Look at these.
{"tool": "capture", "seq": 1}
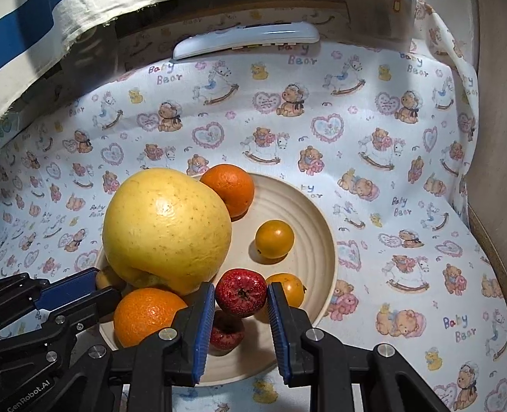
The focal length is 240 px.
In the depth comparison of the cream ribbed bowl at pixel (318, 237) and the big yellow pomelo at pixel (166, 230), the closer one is the big yellow pomelo.
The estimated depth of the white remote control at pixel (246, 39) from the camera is 17.7 cm.
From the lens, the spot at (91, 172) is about 28.0 cm away.
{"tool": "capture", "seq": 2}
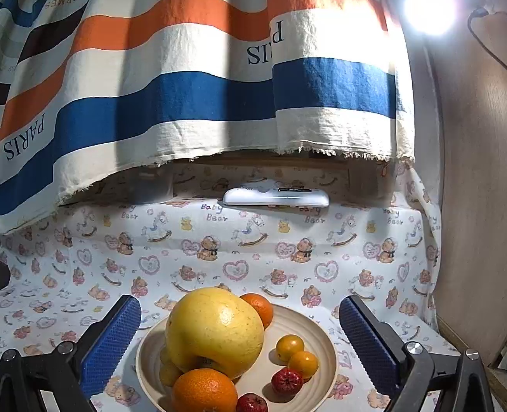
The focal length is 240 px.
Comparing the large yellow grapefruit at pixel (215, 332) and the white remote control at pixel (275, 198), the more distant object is the white remote control.
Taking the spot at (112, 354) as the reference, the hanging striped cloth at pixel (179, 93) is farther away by 17.8 cm.
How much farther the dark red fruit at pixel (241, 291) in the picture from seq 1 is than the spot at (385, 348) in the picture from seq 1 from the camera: 5.3 cm.
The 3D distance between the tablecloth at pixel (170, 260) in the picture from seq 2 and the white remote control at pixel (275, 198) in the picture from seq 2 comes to 17.4 cm.
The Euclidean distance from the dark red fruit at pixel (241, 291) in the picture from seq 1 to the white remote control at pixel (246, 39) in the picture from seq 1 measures 20.3 cm.
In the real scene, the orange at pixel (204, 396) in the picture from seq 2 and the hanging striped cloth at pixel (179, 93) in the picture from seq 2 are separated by 29.1 cm, point to point.
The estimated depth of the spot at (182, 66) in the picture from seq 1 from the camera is 20.1 cm.
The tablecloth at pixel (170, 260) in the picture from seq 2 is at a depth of 32.5 cm.
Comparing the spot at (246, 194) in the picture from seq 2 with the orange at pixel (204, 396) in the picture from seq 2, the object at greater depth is the spot at (246, 194) in the picture from seq 2.
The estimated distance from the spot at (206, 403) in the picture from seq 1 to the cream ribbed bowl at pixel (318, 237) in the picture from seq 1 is 14.4 cm.
